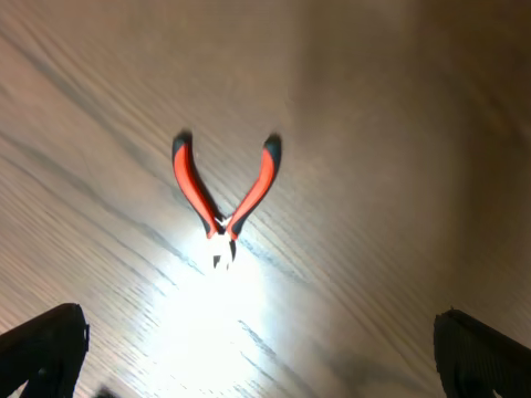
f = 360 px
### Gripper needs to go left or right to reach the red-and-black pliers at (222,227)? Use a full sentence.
To grasp the red-and-black pliers at (222,227), the jaws have to slide left.

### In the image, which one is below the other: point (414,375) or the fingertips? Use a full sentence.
Point (414,375) appears below the fingertips in the image.

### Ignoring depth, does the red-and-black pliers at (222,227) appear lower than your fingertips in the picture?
No.

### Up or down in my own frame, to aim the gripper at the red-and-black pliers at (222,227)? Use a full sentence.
To aim directly at the red-and-black pliers at (222,227), the end effector must shift, in its own frame, down.

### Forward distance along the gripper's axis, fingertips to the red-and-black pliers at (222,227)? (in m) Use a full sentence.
Along where the gripper points, the separation between its tips and the red-and-black pliers at (222,227) is 0.177 m.

